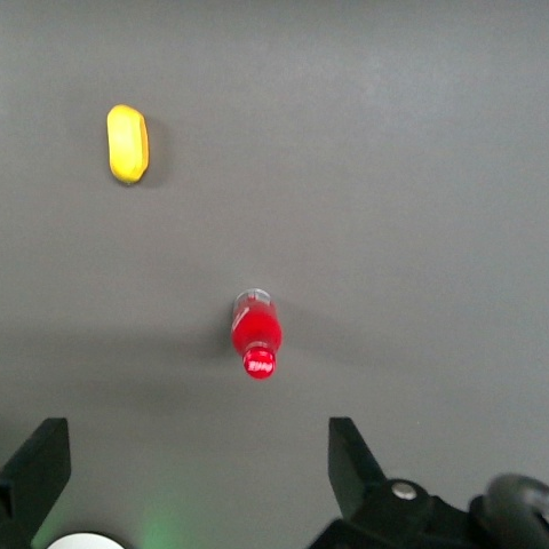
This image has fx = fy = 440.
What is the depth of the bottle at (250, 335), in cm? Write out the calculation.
Physical size ≈ 5.1 cm
Edges: (232, 340), (280, 327)
Size in the image = √((280 − 232)² + (340 − 327)²) = 50 px
Distance from the camera = focal length × physical size / size in the image = 440 × 5.1 / 50 = 44.9 cm
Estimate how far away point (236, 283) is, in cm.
55.0
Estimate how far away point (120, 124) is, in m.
0.478
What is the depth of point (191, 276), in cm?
55.0
